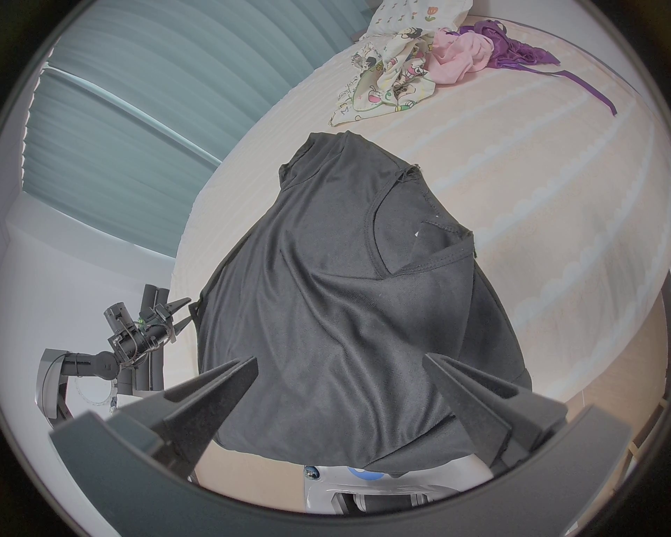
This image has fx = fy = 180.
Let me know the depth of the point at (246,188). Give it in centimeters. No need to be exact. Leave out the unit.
49
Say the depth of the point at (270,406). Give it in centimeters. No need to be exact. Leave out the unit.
20
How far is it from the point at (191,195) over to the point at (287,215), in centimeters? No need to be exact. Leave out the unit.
186
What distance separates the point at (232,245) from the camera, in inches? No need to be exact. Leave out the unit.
16
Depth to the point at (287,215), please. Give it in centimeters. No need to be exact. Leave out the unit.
30
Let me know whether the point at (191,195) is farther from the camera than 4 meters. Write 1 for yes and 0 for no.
0
